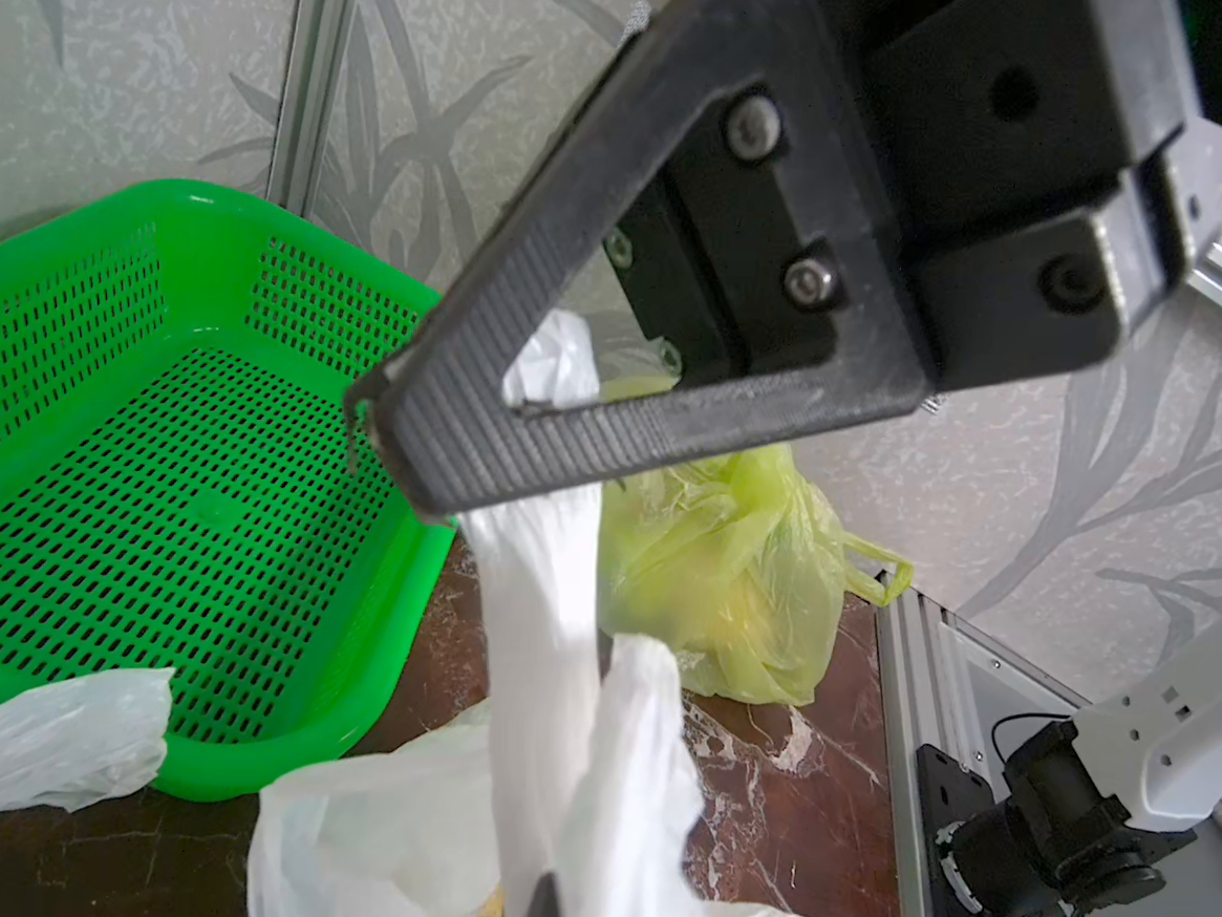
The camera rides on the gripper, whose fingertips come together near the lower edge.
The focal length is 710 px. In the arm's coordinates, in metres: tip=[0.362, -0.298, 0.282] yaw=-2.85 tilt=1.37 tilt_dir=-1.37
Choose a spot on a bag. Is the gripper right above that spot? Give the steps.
Bag: pixel (729, 574)
Where the gripper would land: below the picture
Offset right in the picture: about 0.181 m
Offset up in the picture: about 0.297 m
Picture right, in the arm's axes = (cos(yaw), sin(yaw)) = (cos(-2.85), sin(-2.85)) = (-0.958, -0.287)
Picture up, in the arm's axes = (-sin(yaw), cos(yaw)) = (0.287, -0.958)
Move = offset right * picture right + offset up * picture up = 0.181 * (-0.958, -0.287) + 0.297 * (0.287, -0.958) = (-0.088, -0.336) m
Goal = tip + move = (0.362, -0.298) + (-0.088, -0.336) = (0.274, -0.634) m
Length of the move = sqrt((-0.088)^2 + (-0.336)^2) = 0.347 m
Lined up (within 0.02 m)? 0.347 >= 0.02, so no
